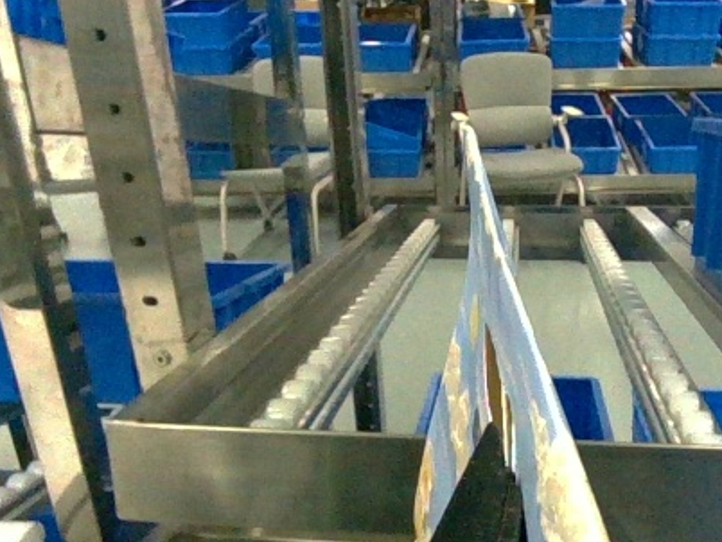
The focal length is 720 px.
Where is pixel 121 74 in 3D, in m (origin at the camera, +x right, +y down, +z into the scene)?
(-0.164, -0.136, 0.526)

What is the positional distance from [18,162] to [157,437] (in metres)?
0.23

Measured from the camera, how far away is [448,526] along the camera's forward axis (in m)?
0.07

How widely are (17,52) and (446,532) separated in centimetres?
57.3

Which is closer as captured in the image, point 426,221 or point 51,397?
point 51,397

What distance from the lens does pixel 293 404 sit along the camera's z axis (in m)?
0.57

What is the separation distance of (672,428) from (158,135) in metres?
0.44

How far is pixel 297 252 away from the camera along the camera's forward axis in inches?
51.59

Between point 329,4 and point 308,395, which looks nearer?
point 308,395

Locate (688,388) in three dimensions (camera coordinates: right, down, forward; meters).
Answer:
(0.269, 0.097, 0.567)

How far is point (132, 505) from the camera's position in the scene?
1.646 feet

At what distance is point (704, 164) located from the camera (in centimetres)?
76.9

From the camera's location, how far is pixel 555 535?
7.2 cm

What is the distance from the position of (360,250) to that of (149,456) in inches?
24.71

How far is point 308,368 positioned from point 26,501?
45.5cm

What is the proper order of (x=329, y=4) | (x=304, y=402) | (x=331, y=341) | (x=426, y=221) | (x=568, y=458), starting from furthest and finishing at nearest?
(x=426, y=221) → (x=329, y=4) → (x=331, y=341) → (x=304, y=402) → (x=568, y=458)

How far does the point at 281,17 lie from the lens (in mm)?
1165

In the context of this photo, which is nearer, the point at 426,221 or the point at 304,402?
the point at 304,402

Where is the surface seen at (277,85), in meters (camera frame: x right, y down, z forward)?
(-0.131, -0.299, 1.191)

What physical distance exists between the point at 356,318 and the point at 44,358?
314 millimetres

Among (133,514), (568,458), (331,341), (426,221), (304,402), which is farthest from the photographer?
(426,221)

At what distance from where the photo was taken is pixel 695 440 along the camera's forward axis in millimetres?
483

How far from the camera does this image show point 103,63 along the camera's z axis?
1.721 ft
